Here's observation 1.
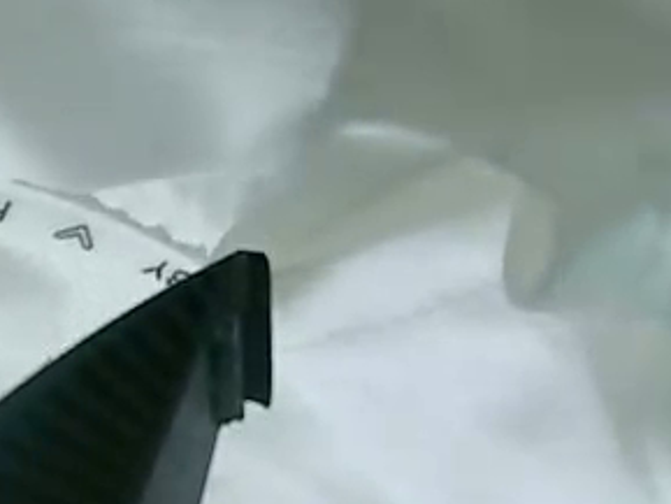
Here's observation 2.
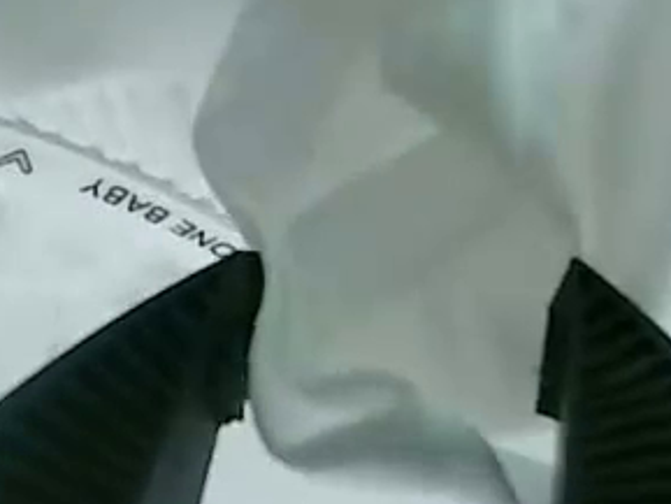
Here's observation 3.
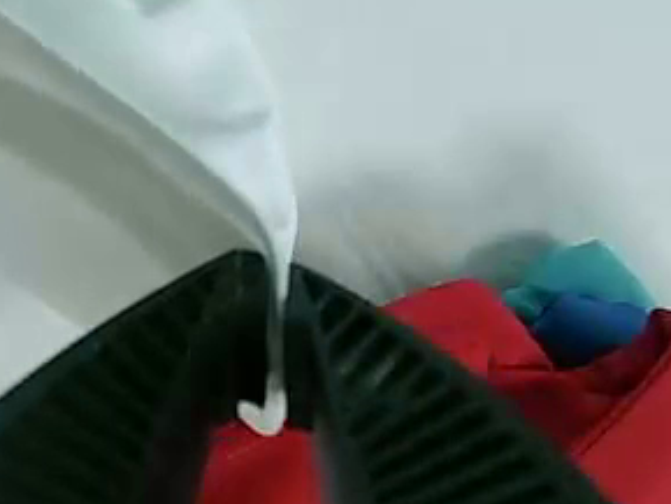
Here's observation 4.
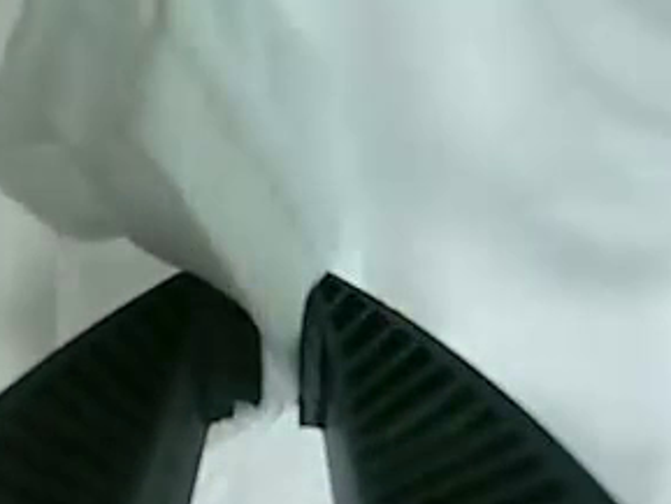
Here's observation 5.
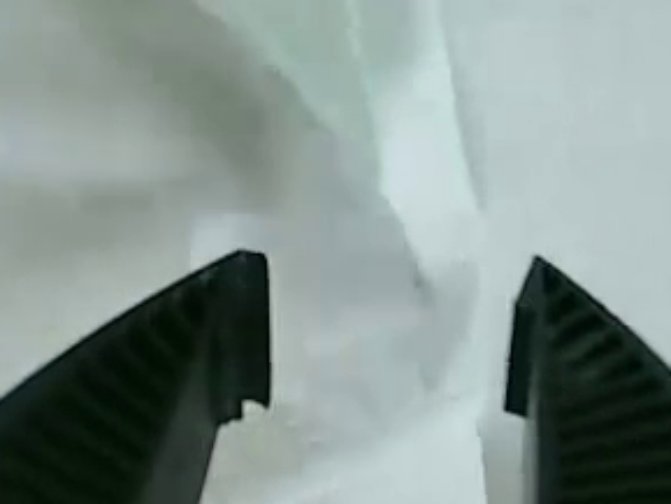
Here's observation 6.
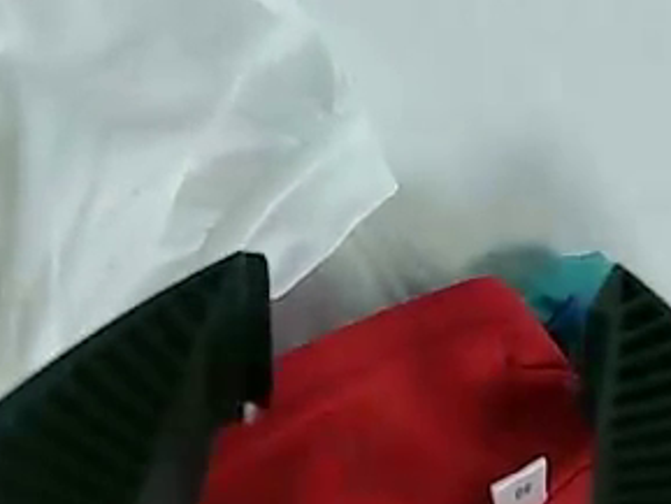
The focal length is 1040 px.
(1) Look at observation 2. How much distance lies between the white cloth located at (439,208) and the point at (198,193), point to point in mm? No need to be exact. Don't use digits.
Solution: thirty-six millimetres
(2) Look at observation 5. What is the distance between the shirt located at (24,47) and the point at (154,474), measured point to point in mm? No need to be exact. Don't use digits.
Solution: seventy-nine millimetres
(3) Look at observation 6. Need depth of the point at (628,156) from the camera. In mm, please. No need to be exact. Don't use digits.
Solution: three hundred thirty millimetres
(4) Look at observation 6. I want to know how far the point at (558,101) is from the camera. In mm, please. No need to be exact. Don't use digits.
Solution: three hundred eighteen millimetres
